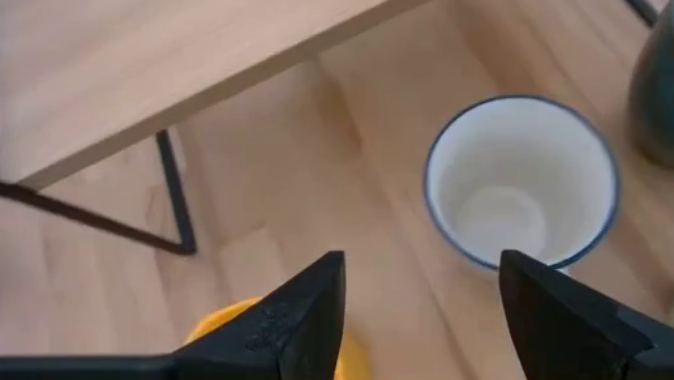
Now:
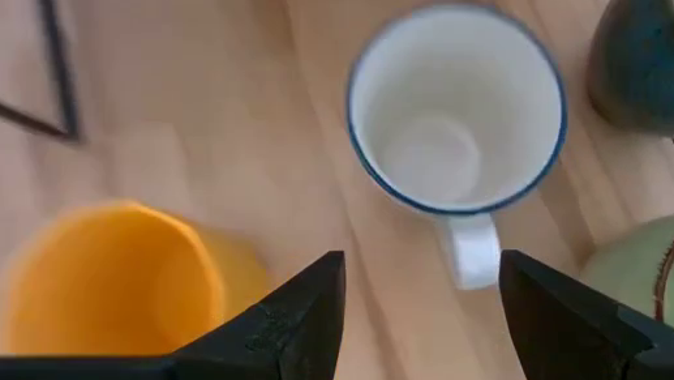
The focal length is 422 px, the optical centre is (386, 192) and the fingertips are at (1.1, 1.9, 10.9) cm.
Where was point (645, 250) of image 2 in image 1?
out of view
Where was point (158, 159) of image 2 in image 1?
[259, 259]
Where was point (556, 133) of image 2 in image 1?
[612, 188]
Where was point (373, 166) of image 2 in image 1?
[452, 237]
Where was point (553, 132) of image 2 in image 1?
[609, 188]
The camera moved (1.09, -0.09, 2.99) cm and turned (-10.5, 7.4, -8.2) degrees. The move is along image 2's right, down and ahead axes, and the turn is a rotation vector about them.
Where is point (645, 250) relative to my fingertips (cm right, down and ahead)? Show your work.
Match in image 1: out of view, so can't triangulate
Depth by eye ≈ 17.8 cm
Right of the camera = (x - centre x) × depth / focal length = (645 - 386) × 17.8 / 422 = 10.9 cm
Down from the camera = (y - centre y) × depth / focal length = (250 - 192) × 17.8 / 422 = 2.4 cm
From the fingertips = (right, down, depth) - fingertips = (10.9, 2.4, 17.8) - (1.1, 1.9, 10.9) = (9.8, 0.5, 6.9) cm
Would closing now pinch that exact spot? no
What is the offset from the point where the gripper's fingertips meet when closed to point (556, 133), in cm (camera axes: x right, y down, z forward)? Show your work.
Match in image 1: (612, 188)
Lens distortion: small
With the camera's turn undone = (612, 188) rotated by (10.5, -7.4, 8.2) degrees = (552, 140)
Disparity in y = 140 - 133 = 7 px, too small to triangulate
Depth by eye ≈ 16.1 cm
Right of the camera = (x - centre x) × depth / focal length = (556 - 386) × 16.1 / 422 = 6.5 cm
Down from the camera = (y - centre y) × depth / focal length = (133 - 192) × 16.1 / 422 = -2.3 cm
From the fingertips = (right, down, depth) - fingertips = (6.5, -2.3, 16.1) - (1.1, 1.9, 10.9) = (5.4, -4.2, 5.2) cm
Would closing now pinch that exact spot? no
